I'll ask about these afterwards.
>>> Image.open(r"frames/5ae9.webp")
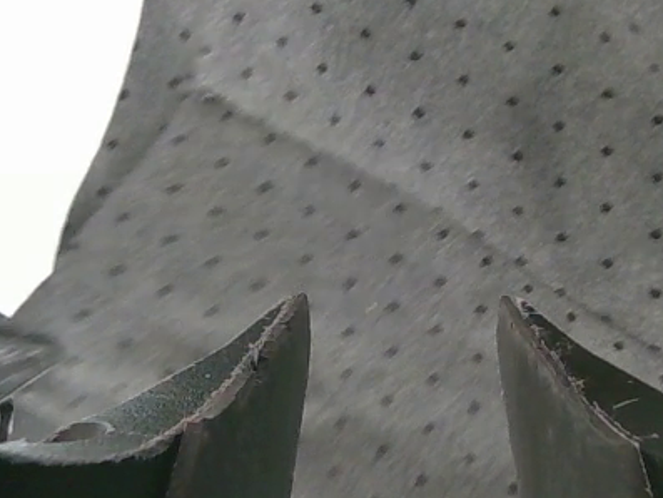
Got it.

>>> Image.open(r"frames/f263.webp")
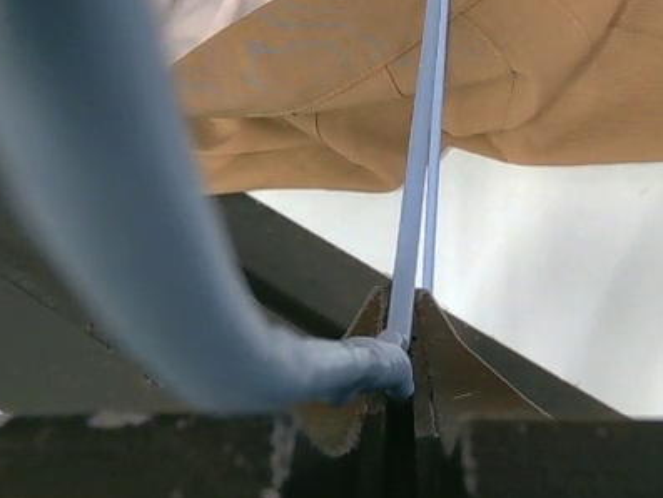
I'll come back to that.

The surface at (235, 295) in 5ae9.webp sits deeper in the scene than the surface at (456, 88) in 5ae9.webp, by 0.053 metres.
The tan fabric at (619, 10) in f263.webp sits 0.283 metres from the camera.
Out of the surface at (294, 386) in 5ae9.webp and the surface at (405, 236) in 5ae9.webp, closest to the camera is the surface at (294, 386) in 5ae9.webp.
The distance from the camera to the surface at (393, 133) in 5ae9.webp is 0.272 metres.
